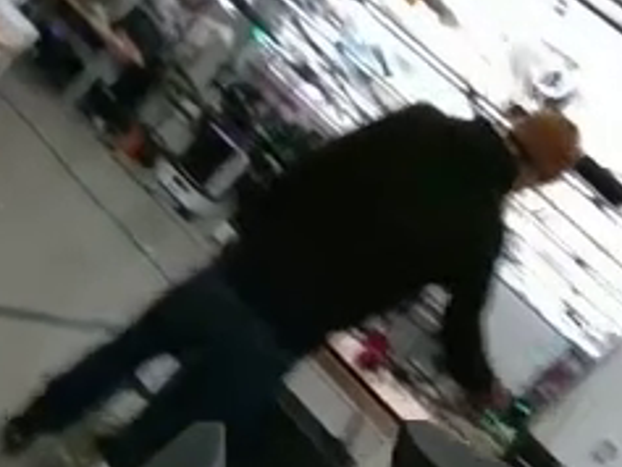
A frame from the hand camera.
**Question:** Quick one: depth of point (x=358, y=82), in cm?
**Answer:** 486

**Question:** From this vantage point, how far off is point (x=253, y=465), in cm?
**Answer:** 231

**Question:** Estimate the camera's range to point (x=321, y=455). Answer in cm.
**Answer:** 228

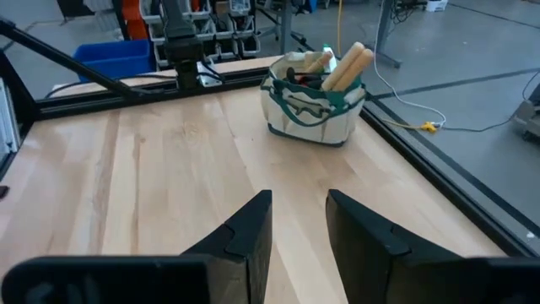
**Question:** Quick one: depth of point (x=274, y=195), in cm?
**Answer:** 45

**Question:** From this vantage point, how far off is point (x=215, y=51), in cm?
**Answer:** 225

**Question:** Estimate the camera's range to point (x=510, y=122). Answer in cm.
**Answer:** 212

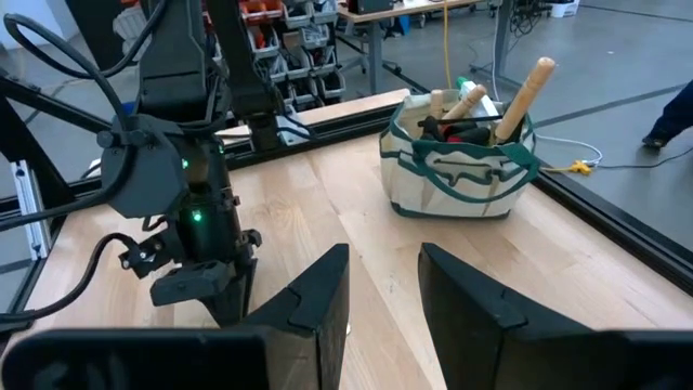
**Question:** Quick one: depth of point (x=428, y=183), in cm?
**Answer:** 44

**Question:** From this vantage point, how far off is point (x=27, y=168), in cm?
**Answer:** 53

**Question:** Estimate the camera's range to point (x=640, y=208). Answer in cm.
**Answer:** 168

